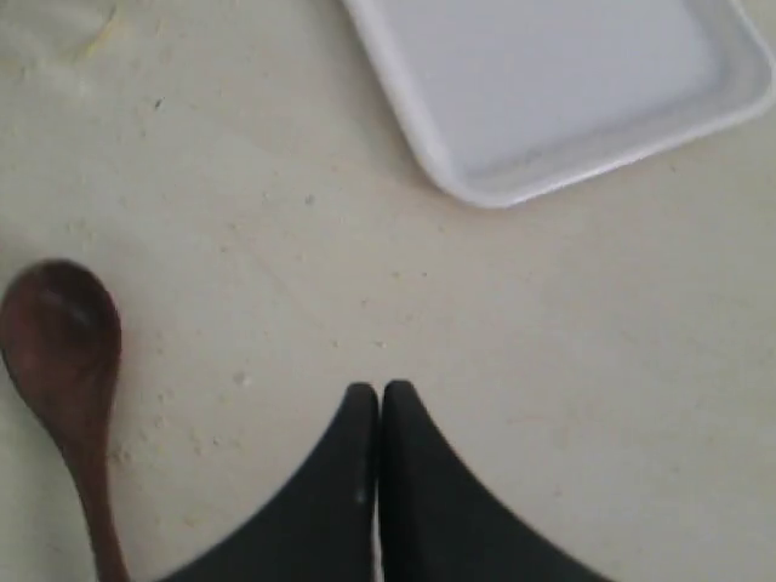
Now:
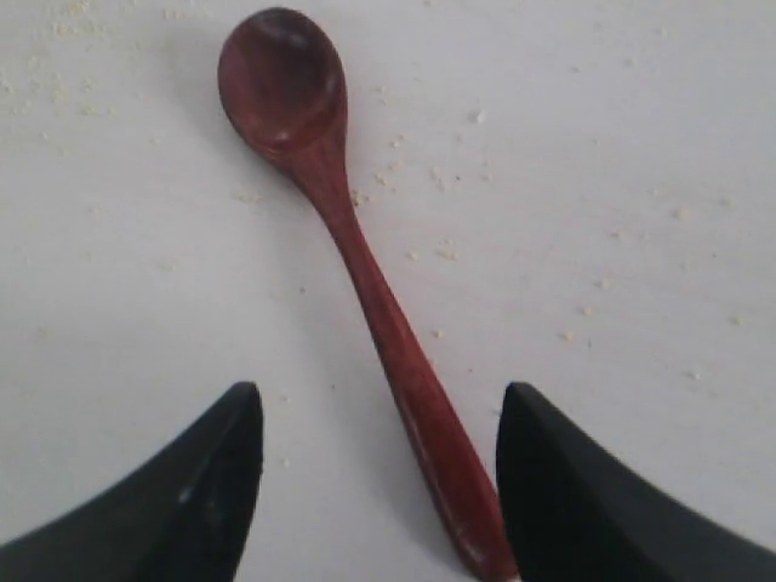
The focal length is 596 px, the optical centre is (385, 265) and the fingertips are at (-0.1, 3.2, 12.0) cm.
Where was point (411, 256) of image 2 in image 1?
[159, 519]
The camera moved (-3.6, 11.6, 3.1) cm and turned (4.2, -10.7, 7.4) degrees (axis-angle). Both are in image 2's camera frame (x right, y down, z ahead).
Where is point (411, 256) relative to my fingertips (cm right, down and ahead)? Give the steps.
In image 1: (159, 519)
Lens distortion: small
With the camera's turn undone = (159, 519) rotated by (-4.2, 10.7, -7.4) degrees = (310, 579)
Shift in y = 579 - 256 = 323 px
Pixels from centre = 579 - 265 = 314 px
Depth = (focal length * move down - pixels from centre * move ahead) / shift = (596 * 11.6 - 314 * 3.1) / 323 = (6913.6 - 973.4) / 323 = 5940.2 / 323 = 18.4 cm
Right of the camera = (x - centre x) * depth / focal length = (411 - 385) * 18.4 / 596 = 0.8 cm
Down from the camera = (y - centre y) * depth / focal length = (256 - 265) * 18.4 / 596 = -0.3 cm
From the fingertips = (right, down, depth) - fingertips = (0.8, -0.3, 18.4) - (-0.1, 3.2, 12.0) = (0.9, -3.5, 6.4) cm
Between the fingers? no
